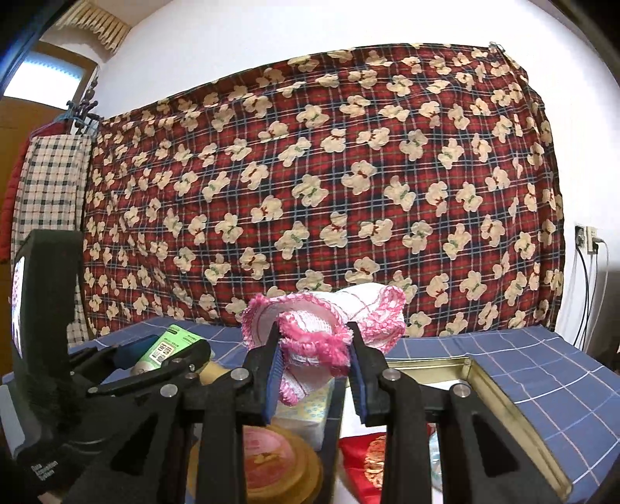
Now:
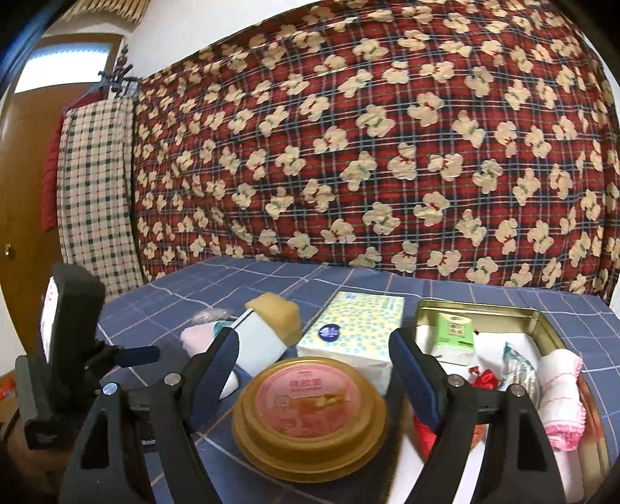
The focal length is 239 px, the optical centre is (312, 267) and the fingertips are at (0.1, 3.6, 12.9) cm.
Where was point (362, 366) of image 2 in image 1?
[295, 427]
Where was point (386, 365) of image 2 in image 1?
[318, 425]
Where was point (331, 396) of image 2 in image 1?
[268, 454]
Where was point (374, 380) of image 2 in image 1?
[307, 439]
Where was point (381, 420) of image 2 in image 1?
[315, 473]
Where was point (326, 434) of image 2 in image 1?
[266, 485]
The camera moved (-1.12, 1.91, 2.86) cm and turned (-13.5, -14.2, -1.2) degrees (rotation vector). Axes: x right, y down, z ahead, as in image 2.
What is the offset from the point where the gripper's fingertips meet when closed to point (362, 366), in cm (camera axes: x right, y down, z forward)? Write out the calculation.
Match in image 1: (295, 427)
Lens distortion: too large to triangulate
Estimated depth ≈ 19.9 cm
Right of the camera ≈ 4.5 cm
Down from the camera ≈ 9.0 cm
From the fingertips = (right, down, depth) − fingertips = (4.5, 9.0, 19.9) − (0.1, 3.6, 12.9) = (4.4, 5.4, 7.0) cm
Would the fingertips close on that exact spot? no
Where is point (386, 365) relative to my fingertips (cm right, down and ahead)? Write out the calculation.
Match in image 1: (318, 425)
Lens distortion: too large to triangulate
Estimated depth ≈ 18.9 cm
Right of the camera ≈ 6.5 cm
Down from the camera ≈ 8.6 cm
From the fingertips = (right, down, depth) − fingertips = (6.5, 8.6, 18.9) − (0.1, 3.6, 12.9) = (6.4, 5.0, 6.0) cm
Would the fingertips close on that exact spot? no
